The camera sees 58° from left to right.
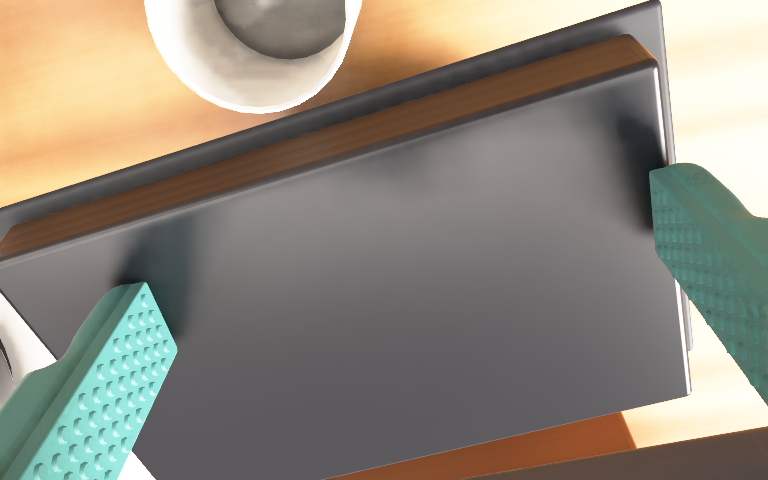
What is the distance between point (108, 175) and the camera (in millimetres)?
161

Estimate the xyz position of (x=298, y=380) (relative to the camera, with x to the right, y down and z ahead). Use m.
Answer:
(-0.022, 0.036, 0.174)

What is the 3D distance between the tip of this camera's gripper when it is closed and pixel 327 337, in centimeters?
2.8

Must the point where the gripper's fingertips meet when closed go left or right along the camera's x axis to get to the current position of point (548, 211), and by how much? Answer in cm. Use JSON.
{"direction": "right", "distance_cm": 3.2}

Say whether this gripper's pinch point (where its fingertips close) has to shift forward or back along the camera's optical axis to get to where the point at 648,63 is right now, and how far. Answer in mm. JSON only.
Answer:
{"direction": "back", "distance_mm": 23}

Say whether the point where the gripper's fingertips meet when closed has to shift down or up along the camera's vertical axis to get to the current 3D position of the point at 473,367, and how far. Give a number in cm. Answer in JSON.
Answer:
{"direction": "down", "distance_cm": 2.6}

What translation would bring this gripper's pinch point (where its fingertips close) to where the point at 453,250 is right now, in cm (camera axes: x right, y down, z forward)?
(1.3, -0.3, 0.0)

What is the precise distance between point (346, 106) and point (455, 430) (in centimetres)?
9.2

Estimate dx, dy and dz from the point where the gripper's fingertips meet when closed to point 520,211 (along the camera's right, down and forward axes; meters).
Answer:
(0.026, -0.012, -0.006)

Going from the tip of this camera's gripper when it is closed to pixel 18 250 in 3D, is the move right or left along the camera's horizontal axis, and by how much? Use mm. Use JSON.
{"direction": "left", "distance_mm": 84}

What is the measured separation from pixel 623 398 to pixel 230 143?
0.119 m

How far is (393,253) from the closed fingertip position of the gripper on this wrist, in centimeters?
0.3

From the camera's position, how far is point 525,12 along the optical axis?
0.308 metres

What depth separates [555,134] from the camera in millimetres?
137

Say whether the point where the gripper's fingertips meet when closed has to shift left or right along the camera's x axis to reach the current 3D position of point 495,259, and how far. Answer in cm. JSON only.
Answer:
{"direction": "right", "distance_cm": 2.2}

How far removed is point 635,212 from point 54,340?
0.451ft

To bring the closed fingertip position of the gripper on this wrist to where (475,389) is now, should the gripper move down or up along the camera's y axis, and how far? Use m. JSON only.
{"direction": "down", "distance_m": 0.033}

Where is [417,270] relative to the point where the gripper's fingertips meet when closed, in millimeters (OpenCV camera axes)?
(5, 1, 3)

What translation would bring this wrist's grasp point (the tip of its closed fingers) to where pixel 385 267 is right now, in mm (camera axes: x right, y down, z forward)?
(-2, 0, 2)

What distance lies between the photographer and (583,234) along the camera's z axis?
0.495 feet
